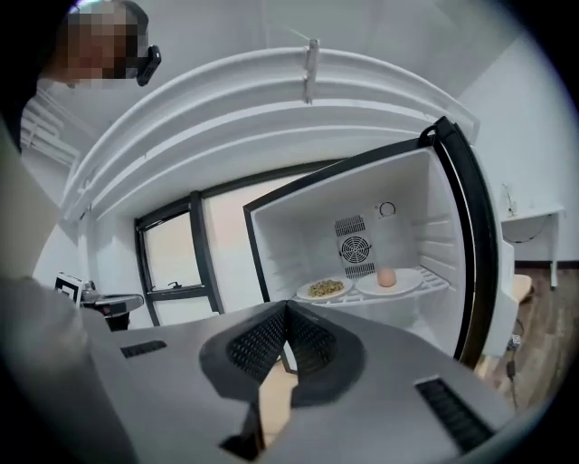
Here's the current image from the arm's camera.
Seen from the camera, the spot at 232,186 lies at a depth of 1120 millimeters.
Checking the spot at 336,314 against the spot at 300,194, the one with less depth is the spot at 336,314.
Between the spot at 330,114 and the spot at 285,233, the more distant from the lens is the spot at 330,114.
The camera's distance to the spot at 196,280 is greater than its distance to the spot at 189,140 by 308 millimeters.
